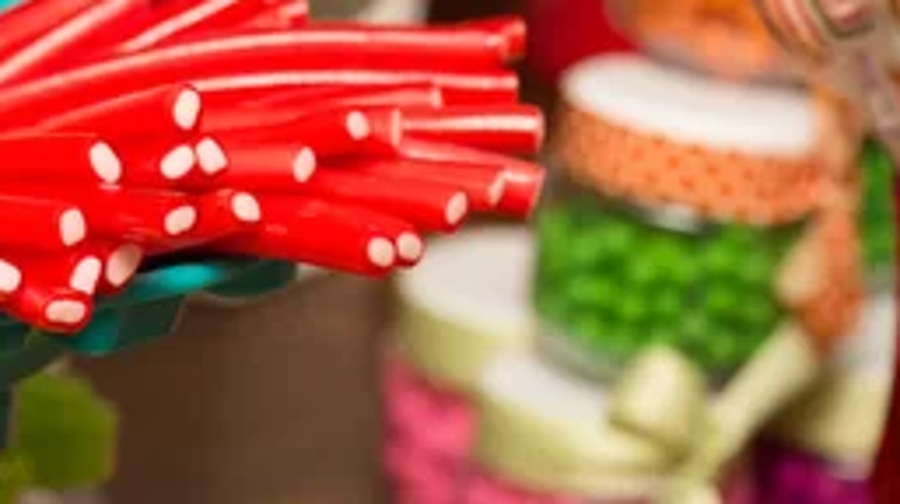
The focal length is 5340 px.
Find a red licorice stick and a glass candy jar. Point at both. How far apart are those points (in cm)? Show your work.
Red licorice stick: pixel (236, 61), depth ≈ 103.0 cm
Glass candy jar: pixel (695, 218), depth ≈ 125.8 cm
Gap across the image ≈ 11.1 cm
Depth gap = 125.8 - 103.0 = 22.8 cm
Distance = √(gap across the image² + depth gap²) = √(11.1² + 22.8²) = 25.4 cm
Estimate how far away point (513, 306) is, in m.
1.303
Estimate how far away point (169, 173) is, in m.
0.986
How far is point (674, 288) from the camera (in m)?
1.255
